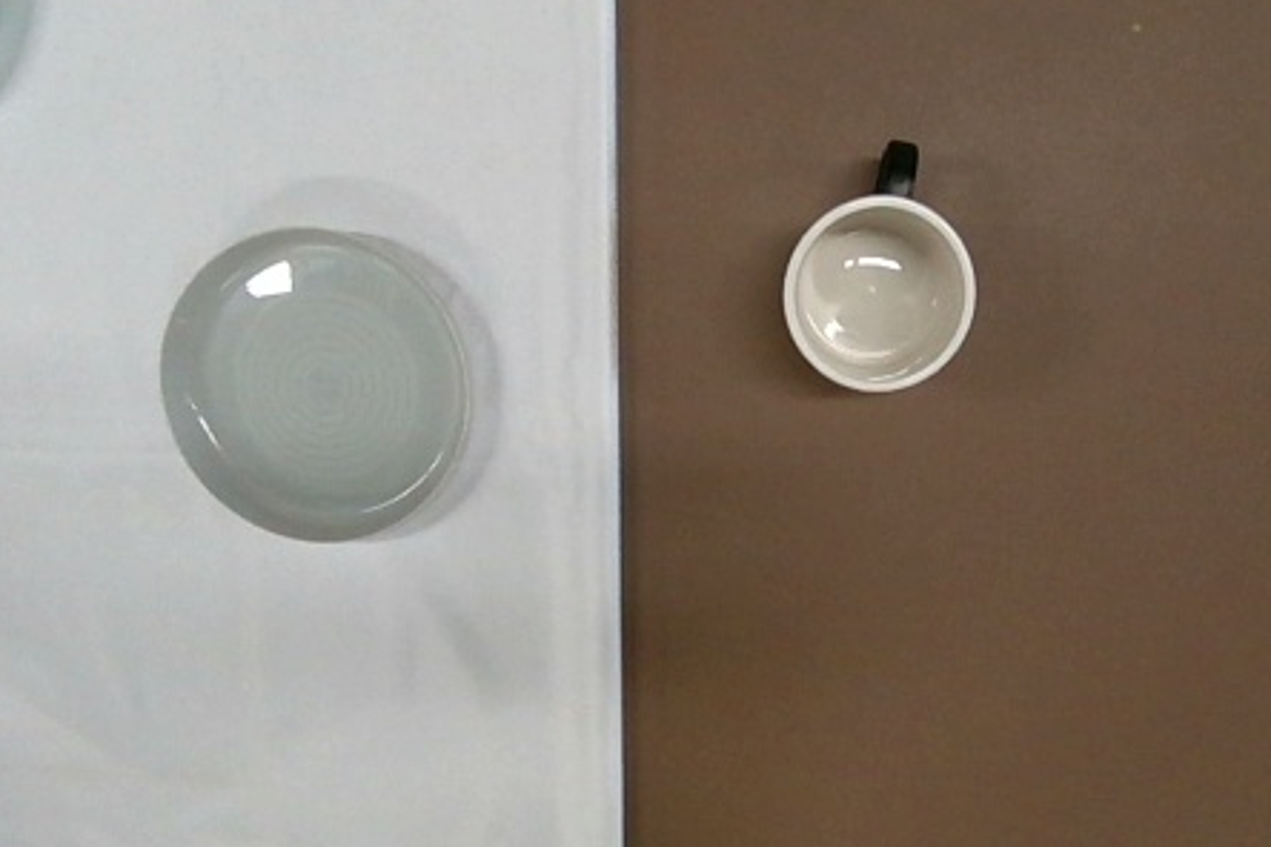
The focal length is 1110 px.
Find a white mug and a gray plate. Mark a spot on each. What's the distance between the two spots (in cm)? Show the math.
White mug: at (877, 293), depth ≈ 62.8 cm
Gray plate: at (316, 384), depth ≈ 65.6 cm
Offset across the image ≈ 33.3 cm
Depth offset = 65.6 - 62.8 = 2.8 cm
Total distance = √(offset across the image² + depth offset²) = √(33.3² + 2.8²) = 33.4 cm
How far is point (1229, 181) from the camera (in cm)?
60.7
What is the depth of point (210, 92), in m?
0.632
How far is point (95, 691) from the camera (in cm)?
71.1
